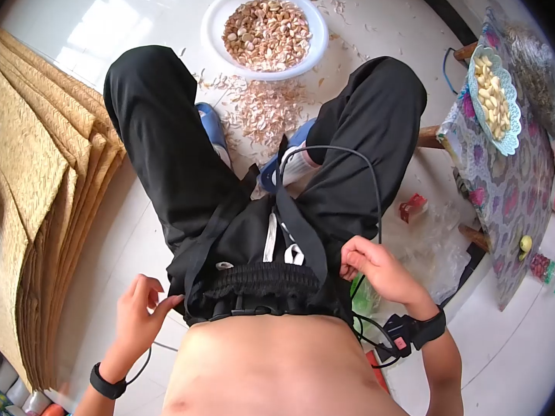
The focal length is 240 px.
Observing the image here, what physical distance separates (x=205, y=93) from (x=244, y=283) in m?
0.575

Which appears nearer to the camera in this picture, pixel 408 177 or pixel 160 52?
pixel 160 52

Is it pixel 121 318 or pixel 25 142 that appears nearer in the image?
pixel 121 318

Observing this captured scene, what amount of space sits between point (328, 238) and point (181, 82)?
322 millimetres

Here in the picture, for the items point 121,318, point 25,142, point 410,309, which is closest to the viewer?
point 121,318

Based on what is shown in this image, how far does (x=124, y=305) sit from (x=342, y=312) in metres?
0.273

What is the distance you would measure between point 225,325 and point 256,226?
138 millimetres

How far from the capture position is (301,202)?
0.389 m

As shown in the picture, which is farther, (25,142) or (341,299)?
(25,142)

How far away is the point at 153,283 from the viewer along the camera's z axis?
26.8cm

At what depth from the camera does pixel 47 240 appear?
1.766ft

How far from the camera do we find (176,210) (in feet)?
1.015

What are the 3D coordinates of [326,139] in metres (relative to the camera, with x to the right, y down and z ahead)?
(0.100, -0.135, 0.448)

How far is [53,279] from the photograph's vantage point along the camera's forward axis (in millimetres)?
588

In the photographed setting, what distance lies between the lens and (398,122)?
306mm

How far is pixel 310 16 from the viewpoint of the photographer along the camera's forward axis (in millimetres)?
513

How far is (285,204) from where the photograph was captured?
0.334 meters

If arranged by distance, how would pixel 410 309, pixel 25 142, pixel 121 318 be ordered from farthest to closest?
pixel 25 142 > pixel 410 309 > pixel 121 318

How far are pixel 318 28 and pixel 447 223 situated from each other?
2.688ft

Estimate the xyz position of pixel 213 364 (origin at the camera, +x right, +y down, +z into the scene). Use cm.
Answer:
(-5.2, 14.1, 17.3)

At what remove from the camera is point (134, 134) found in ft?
0.907

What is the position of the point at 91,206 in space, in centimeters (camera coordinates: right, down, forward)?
(-59.0, -1.2, 58.3)

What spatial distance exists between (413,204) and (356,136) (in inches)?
20.50
